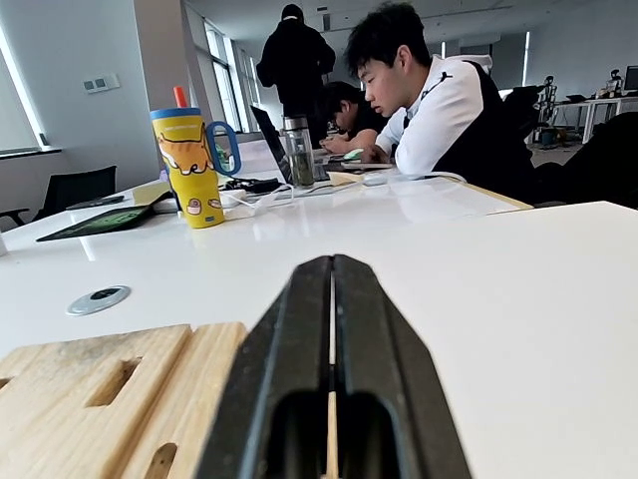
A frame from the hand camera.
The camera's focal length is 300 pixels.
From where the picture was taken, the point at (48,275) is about 0.429 meters away.
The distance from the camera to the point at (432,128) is 0.734 meters.
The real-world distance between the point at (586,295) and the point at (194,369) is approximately 0.284 meters.
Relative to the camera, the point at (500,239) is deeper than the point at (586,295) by 0.116 meters.
